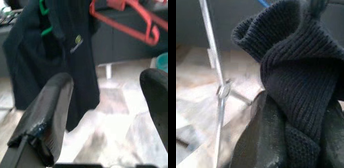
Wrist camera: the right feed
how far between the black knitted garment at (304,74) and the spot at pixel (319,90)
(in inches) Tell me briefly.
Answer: Roughly 0.3 inches in a straight line.
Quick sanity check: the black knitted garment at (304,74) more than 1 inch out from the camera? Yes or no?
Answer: yes
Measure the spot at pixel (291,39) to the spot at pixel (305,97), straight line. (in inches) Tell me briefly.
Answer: Approximately 0.7 inches.
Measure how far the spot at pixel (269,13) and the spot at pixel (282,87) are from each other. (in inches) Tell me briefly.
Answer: approx 1.1 inches
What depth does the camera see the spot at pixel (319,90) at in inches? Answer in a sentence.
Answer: Its depth is about 2.4 inches.
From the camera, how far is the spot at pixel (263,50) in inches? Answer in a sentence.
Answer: The depth is 3.0 inches.
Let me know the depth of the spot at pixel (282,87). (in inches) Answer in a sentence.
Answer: That's 2.5 inches.
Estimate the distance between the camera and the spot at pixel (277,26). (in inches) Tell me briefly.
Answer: Maybe 2.8 inches.
